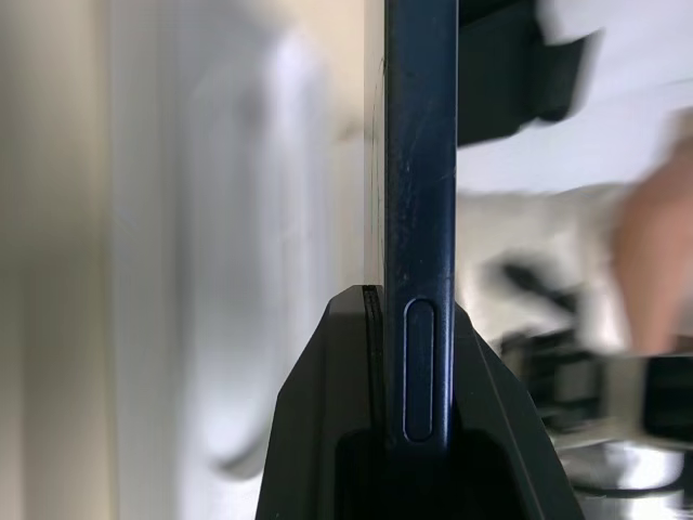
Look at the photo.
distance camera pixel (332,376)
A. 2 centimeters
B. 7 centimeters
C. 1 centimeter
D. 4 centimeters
B
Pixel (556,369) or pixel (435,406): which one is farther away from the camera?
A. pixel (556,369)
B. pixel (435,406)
A
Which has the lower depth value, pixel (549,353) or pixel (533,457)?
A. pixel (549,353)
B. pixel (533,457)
B
